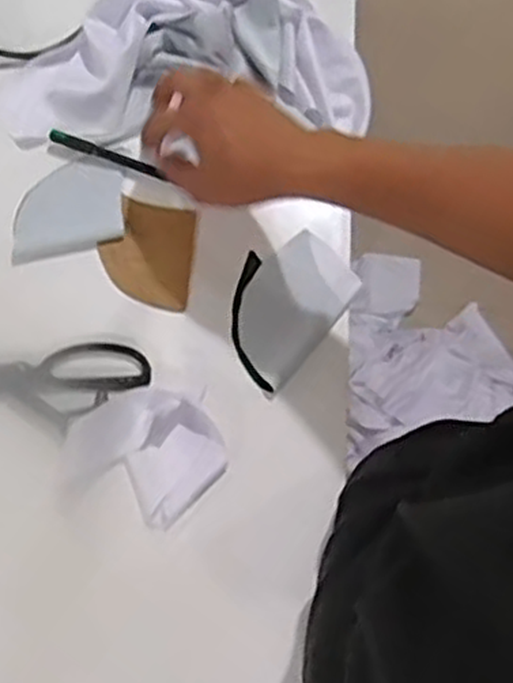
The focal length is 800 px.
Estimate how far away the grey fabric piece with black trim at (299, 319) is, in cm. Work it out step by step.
Endpoints: (333, 250), (240, 362)
Actual size ≈ 11.5 cm
Apparent size = √((333 − 240)² + (362 − 250)²) = 146 px
Distance = focal length × actual size ÷ apparent size = 800 × 11.5 ÷ 146 = 63.0 cm
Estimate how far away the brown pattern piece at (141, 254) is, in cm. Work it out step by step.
Endpoints: (158, 205), (137, 302)
Actual size ≈ 7.9 cm
Apparent size = √((158 − 137)² + (302 − 205)²) = 99 px
Distance = focal length × actual size ÷ apparent size = 800 × 7.9 ÷ 99 = 63.8 cm
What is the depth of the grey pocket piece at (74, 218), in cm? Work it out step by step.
Endpoints: (12, 224), (124, 224)
Actual size ≈ 9.1 cm
Apparent size = 124 − 12 = 112 px
Distance = focal length × actual size ÷ apparent size = 800 × 9.1 ÷ 112 = 65.0 cm
